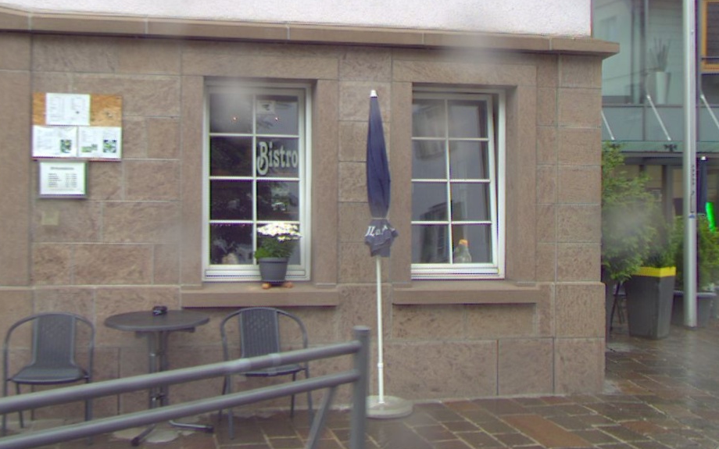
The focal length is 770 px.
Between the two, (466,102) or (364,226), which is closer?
(364,226)

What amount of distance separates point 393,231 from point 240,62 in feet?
5.41

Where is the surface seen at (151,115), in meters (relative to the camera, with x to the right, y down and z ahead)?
(-1.47, -0.73, 5.27)

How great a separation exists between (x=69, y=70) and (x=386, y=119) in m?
2.31

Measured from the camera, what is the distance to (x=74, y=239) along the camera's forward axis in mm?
5144

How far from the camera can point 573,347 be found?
20.4ft

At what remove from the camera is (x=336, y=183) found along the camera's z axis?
5.65 meters

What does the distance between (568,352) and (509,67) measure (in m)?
2.15

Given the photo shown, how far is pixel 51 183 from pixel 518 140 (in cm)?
349

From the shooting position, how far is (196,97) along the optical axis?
5429 millimetres

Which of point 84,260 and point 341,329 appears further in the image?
point 341,329

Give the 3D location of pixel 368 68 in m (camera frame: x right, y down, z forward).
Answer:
(0.06, -1.11, 5.70)

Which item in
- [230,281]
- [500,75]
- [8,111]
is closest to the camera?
[8,111]

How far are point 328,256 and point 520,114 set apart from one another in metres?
1.81

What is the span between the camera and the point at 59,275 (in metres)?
5.13

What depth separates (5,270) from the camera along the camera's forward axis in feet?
16.5

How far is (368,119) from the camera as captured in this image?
213 inches

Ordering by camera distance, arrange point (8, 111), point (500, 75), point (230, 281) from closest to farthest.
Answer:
point (8, 111) < point (230, 281) < point (500, 75)

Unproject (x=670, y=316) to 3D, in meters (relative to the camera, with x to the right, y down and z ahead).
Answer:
(3.77, 1.08, 10.10)

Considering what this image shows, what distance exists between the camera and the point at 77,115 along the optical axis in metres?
5.14

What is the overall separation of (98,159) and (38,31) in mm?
941

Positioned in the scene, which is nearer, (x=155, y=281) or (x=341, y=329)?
(x=155, y=281)

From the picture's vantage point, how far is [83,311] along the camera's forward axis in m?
5.15
